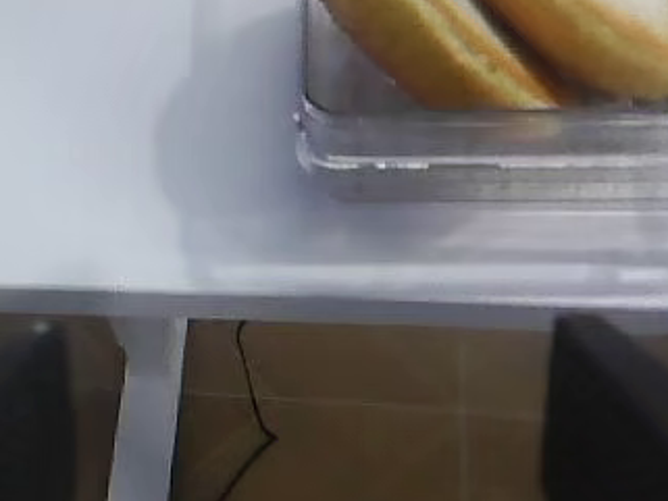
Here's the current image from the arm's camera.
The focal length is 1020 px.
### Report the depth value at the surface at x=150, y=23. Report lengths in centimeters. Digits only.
34

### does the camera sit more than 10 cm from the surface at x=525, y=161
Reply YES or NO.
YES

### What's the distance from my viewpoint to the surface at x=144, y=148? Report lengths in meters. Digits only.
0.31

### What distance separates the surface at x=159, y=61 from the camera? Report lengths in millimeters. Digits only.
331

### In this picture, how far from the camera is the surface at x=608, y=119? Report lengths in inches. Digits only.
10

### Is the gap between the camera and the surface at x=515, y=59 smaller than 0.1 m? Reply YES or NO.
NO

